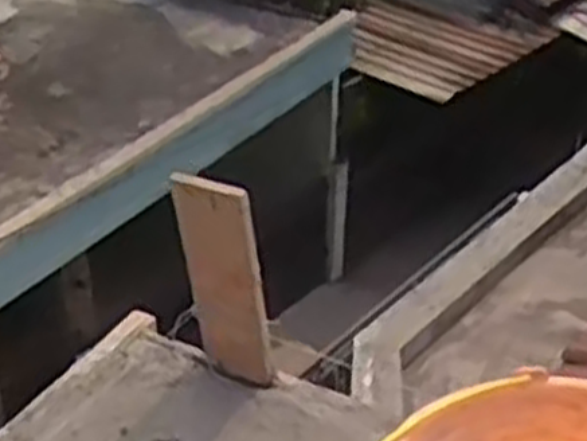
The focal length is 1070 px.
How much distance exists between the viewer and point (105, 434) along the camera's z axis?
1151mm

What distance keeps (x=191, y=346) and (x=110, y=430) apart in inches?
6.36

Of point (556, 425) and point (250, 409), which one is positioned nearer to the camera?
point (556, 425)

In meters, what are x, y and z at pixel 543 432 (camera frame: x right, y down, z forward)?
(0.215, 0.183, 0.937)

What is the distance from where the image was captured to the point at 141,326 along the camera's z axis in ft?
4.270

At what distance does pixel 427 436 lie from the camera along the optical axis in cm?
89.0

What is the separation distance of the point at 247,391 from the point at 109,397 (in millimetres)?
156

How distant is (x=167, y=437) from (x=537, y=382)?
0.435 metres

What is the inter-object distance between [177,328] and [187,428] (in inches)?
5.91

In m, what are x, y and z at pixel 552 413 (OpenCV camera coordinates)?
(0.220, 0.165, 0.926)

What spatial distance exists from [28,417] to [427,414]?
0.485 metres

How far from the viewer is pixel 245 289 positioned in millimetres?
1167

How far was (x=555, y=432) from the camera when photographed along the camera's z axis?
0.938 meters

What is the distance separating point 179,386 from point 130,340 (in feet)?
0.333

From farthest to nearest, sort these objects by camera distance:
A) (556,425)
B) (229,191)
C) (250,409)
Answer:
(250,409) → (229,191) → (556,425)

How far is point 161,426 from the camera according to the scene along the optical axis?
1.173m

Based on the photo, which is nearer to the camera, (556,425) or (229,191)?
(556,425)

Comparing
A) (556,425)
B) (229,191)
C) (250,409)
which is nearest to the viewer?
(556,425)

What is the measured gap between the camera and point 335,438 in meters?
1.153

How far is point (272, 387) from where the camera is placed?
3.990 feet

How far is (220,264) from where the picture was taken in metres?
1.159

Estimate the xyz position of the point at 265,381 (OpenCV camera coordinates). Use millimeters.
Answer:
(-33, 185, 1228)
